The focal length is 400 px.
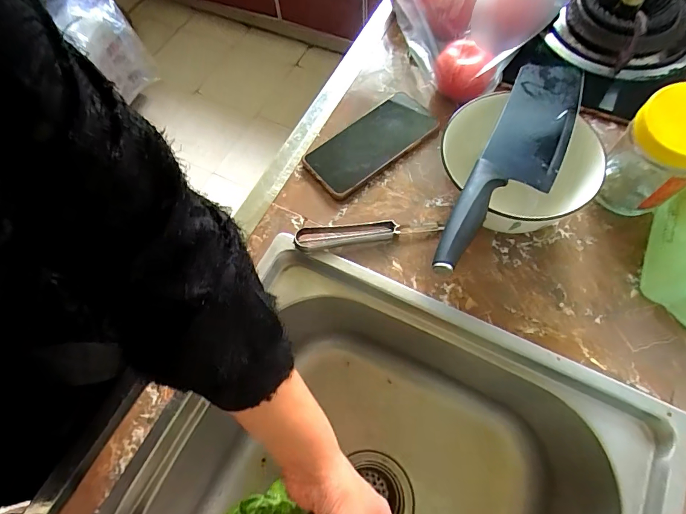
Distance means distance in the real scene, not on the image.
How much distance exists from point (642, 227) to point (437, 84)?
0.948 feet

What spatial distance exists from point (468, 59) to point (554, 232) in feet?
0.737

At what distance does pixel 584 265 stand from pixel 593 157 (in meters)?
0.116

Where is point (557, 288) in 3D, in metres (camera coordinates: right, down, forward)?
(0.220, 0.032, 0.410)

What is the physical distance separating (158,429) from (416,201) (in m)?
0.348

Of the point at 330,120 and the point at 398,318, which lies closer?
the point at 398,318

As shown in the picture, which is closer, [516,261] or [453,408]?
[516,261]

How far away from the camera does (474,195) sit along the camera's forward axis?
0.342 meters

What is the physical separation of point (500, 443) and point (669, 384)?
19.3cm

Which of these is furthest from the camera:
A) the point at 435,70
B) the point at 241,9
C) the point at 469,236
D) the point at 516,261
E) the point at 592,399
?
the point at 241,9

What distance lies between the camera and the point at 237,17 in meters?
1.809

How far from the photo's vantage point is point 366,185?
0.467 metres

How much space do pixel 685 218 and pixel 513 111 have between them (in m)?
0.195

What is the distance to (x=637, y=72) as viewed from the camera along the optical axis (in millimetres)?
511

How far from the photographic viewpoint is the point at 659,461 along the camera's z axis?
34.5 centimetres

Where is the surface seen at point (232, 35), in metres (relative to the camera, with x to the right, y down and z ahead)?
(-0.536, -1.077, 1.943)

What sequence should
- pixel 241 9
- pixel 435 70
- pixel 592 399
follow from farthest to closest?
pixel 241 9
pixel 435 70
pixel 592 399

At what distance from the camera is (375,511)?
0.315 metres

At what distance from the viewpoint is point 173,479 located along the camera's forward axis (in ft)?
1.658

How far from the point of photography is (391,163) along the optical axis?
47.8 centimetres

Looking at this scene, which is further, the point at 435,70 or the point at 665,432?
the point at 435,70

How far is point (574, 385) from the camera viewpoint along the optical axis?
0.376 metres

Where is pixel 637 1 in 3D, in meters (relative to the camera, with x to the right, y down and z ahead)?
(0.386, -0.335, 0.524)
